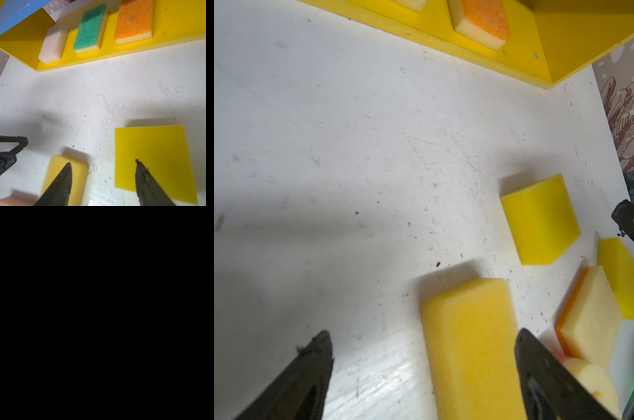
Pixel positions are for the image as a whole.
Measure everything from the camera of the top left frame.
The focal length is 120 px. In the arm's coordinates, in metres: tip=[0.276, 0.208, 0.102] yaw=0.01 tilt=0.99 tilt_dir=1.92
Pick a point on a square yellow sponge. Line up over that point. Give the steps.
Square yellow sponge: pixel (162, 142)
Where the gripper would land: (125, 164)
Gap right in the image ≈ 0.046 m
Gap up in the image ≈ 0.022 m
Image right, in the arm's axes = (cos(yaw), sin(yaw)) = (cos(0.01), sin(0.01)) = (1.000, 0.010)
Image up, in the arm's axes = (-sin(yaw), cos(yaw)) = (-0.010, 1.000)
Move = gap right × image right + gap up × image up = 0.046 × (1.000, 0.010) + 0.022 × (-0.010, 1.000) = (0.046, 0.022) m
New position = tip + move = (0.276, 0.208) + (0.046, 0.022) = (0.322, 0.230) m
Length of the move = √(0.046² + 0.022²) = 0.051 m
Lined up already (within 0.02 m)? 0.051 ≥ 0.02, so no
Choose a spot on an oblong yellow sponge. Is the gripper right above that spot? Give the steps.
Oblong yellow sponge: pixel (80, 167)
Where the gripper would land: (125, 164)
Gap right in the image ≈ -0.077 m
Gap up in the image ≈ -0.004 m
Image right, in the arm's axes = (cos(yaw), sin(yaw)) = (cos(0.01), sin(0.01)) = (1.000, 0.010)
Image up, in the arm's axes = (-sin(yaw), cos(yaw)) = (-0.010, 1.000)
Move = gap right × image right + gap up × image up = -0.077 × (1.000, 0.010) + (-0.004) × (-0.010, 1.000) = (-0.077, -0.005) m
New position = tip + move = (0.276, 0.208) + (-0.077, -0.005) = (0.199, 0.203) m
Length of the move = √((-0.077)² + (-0.005)²) = 0.077 m
Lined up (within 0.02 m)? 0.077 ≥ 0.02, so no
